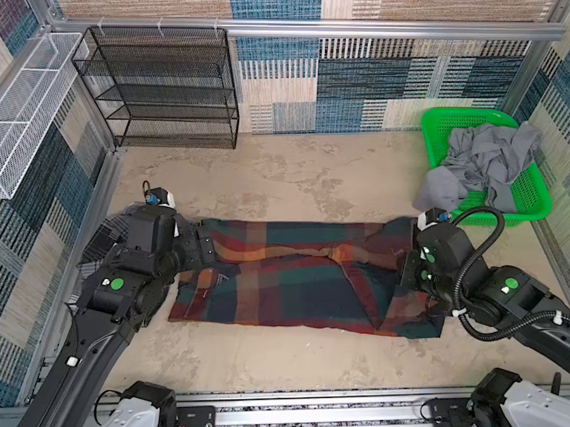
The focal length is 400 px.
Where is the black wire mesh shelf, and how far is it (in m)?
(156, 87), 1.130 m
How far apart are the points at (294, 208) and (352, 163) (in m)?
0.230
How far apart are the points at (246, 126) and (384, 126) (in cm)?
43.2
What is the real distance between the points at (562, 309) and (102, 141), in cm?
119.4
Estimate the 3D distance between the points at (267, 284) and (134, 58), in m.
0.673
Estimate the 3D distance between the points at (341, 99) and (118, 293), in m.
0.858
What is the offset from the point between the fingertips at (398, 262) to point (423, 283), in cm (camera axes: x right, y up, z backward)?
0.7, -0.7, 12.6
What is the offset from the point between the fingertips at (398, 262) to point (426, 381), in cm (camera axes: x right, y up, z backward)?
6.0, -24.1, -1.5
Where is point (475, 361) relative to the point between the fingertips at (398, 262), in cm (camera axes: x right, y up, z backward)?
16.9, -21.2, -3.9
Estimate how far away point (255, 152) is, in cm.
120.3
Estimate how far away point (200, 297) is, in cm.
89.3
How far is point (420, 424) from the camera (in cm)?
76.8
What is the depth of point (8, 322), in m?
0.807
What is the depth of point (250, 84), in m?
1.140
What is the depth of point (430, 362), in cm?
82.6
